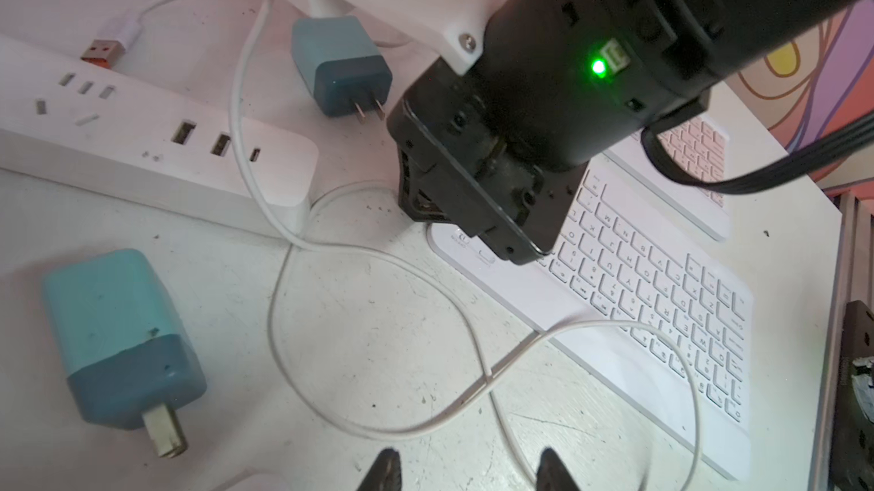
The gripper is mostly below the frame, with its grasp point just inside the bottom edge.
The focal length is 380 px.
offset to the power strip at pixel [14, 107], gripper frame = Left by 16.2 centimeters / up by 7.0 centimeters / forward by 8.2 centimeters.
the teal charger at pixel [128, 357] alignment move from the tool axis = Left by 9.9 centimeters / up by 1.2 centimeters.
the teal charger at pixel [128, 357] distance along gripper axis = 2.5 centimeters.
